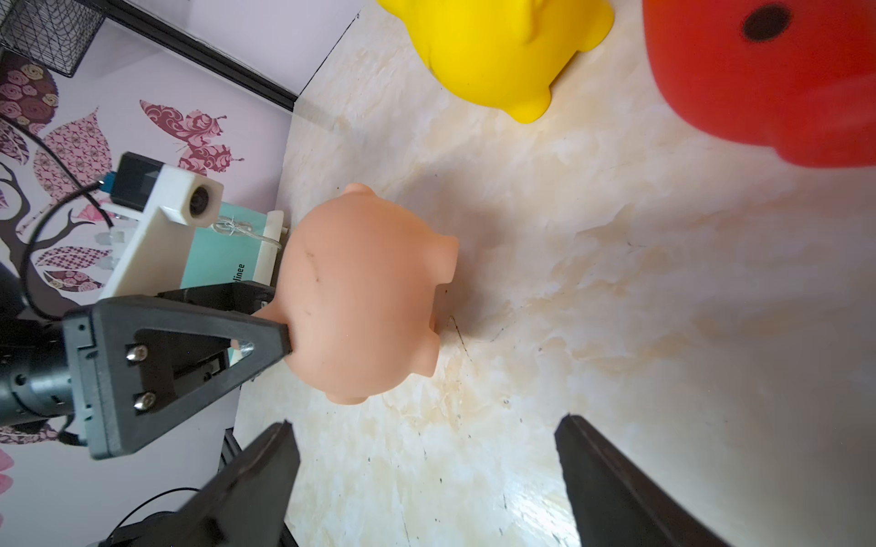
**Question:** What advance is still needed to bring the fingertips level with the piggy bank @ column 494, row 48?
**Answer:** 12.1 cm

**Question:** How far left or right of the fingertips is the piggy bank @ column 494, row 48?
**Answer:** right: 3.2 cm

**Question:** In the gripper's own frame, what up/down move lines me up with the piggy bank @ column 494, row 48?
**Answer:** up: 10.9 cm

